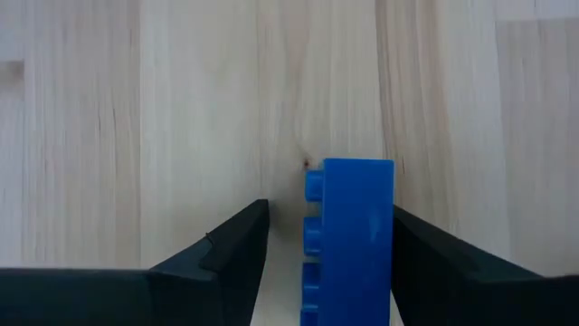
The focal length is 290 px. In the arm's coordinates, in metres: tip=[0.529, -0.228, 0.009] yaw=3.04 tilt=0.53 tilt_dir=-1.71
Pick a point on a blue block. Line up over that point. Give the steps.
Blue block: pixel (346, 234)
Spot straight below the gripper: (319, 217)
Gap right in the picture ≈ 0.004 m
Gap up in the picture ≈ -0.005 m
Picture right, in the arm's axes = (cos(yaw), sin(yaw)) = (cos(3.04), sin(3.04)) = (-0.995, 0.101)
Picture up, in the arm's axes = (-sin(yaw), cos(yaw)) = (-0.101, -0.995)
Move = gap right × picture right + gap up × picture up = 0.004 × (-0.995, 0.101) + (-0.005) × (-0.101, -0.995) = (-0.003, 0.005) m
Goal = tip + move = (0.529, -0.228) + (-0.003, 0.005) = (0.526, -0.223) m
Distance to move = √((-0.003)² + 0.005²) = 0.006 m
Lined up before the move (within 0.02 m)? 0.006 < 0.02, so yes
